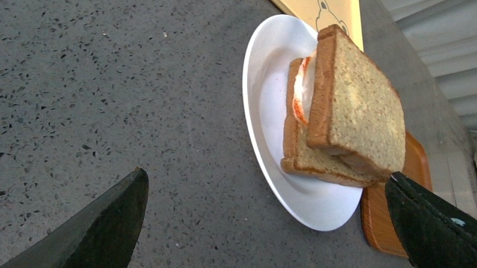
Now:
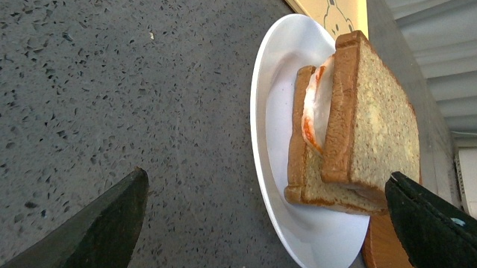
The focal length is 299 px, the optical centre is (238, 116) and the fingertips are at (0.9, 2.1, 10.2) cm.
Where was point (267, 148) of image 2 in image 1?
[261, 124]
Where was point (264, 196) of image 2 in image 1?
[259, 160]
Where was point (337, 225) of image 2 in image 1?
[331, 193]
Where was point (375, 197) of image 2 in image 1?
[360, 164]
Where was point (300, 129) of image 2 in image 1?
[292, 110]
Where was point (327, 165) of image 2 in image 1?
[311, 133]
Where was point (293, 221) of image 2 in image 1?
[289, 185]
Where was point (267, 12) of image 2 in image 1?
[261, 16]
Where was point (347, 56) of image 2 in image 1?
[326, 45]
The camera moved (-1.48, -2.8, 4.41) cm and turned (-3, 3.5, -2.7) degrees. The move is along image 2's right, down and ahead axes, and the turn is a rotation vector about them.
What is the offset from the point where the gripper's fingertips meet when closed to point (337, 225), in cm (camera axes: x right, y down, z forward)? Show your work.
Match in image 1: (331, 193)
Lens distortion: small
Corrected for the turn = (331, 193) rotated by (3, -3.5, 2.7) degrees = (307, 179)
Disparity in y = 179 - 225 = -46 px
Pixels from centre = 179 - 116 = 63 px
Depth = (focal length · move down - pixels from centre · move ahead) / disparity = (299 · (-2.8) - 63 · 4.41) / (-46) = (-837.2 - 277.83) / (-46) = -1115.03 / (-46) = 24.2 cm
Right of the camera ≈ 8.1 cm
Down from the camera ≈ 9.0 cm
From the fingertips = (right, down, depth) - fingertips = (8.1, 9.0, 24.2) - (0.9, 2.1, 10.2) = (7.2, 6.9, 14.0) cm
Is that point where the fingertips would close? no
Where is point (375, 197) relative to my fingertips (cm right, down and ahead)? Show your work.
Match in image 1: (360, 164)
Lens distortion: small
Corrected for the turn = (360, 164) rotated by (3, -3.5, 2.7) degrees = (336, 152)
Disparity in y = 152 - 197 = -45 px
Pixels from centre = 152 - 116 = 36 px
Depth = (focal length · move down - pixels from centre · move ahead) / disparity = (299 · (-2.8) - 36 · 4.41) / (-45) = (-837.2 - 158.76) / (-45) = -995.96 / (-45) = 22.1 cm
Right of the camera = (x - centre x) · depth / focal length = (375 - 238) · 22.1 / 299 = 10.1 cm
Down from the camera = (y - centre y) · depth / focal length = (197 - 116) · 22.1 / 299 = 6.0 cm
From the fingertips = (right, down, depth) - fingertips = (10.1, 6.0, 22.1) - (0.9, 2.1, 10.2) = (9.2, 3.9, 11.9) cm
Is that point where the fingertips would close? no
